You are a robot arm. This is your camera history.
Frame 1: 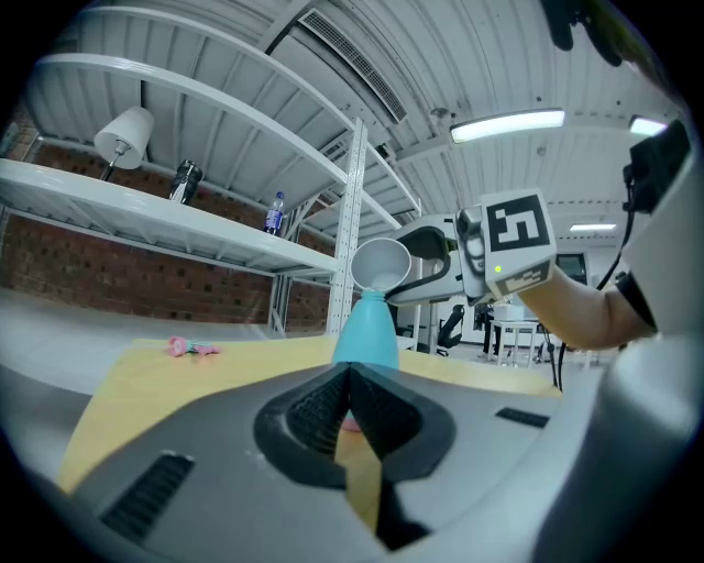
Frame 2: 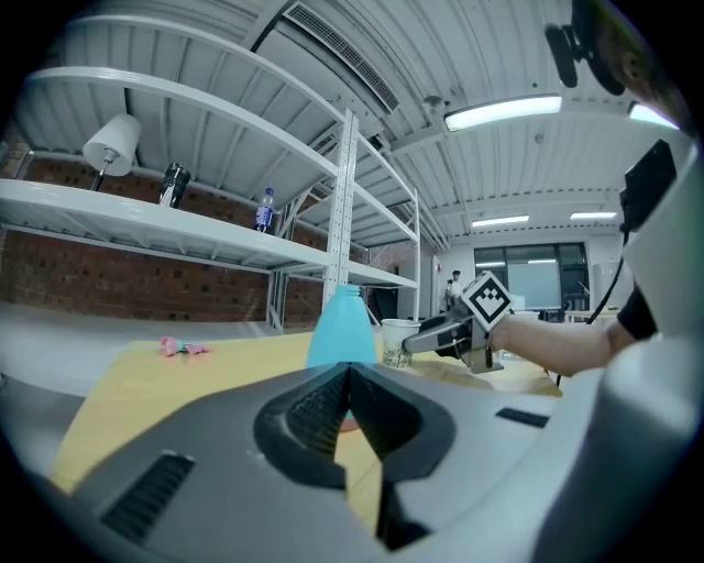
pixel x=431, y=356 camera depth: 0.3 m
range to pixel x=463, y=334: 0.2 m
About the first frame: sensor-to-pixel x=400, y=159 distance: 1.8 m
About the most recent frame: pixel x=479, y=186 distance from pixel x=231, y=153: 3.4 m
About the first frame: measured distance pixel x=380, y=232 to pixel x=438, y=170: 1.8 m
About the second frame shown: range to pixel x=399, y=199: 1.5 m
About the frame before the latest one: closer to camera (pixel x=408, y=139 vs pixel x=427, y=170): pixel x=408, y=139
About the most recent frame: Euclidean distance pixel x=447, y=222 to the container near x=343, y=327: 4.6 m
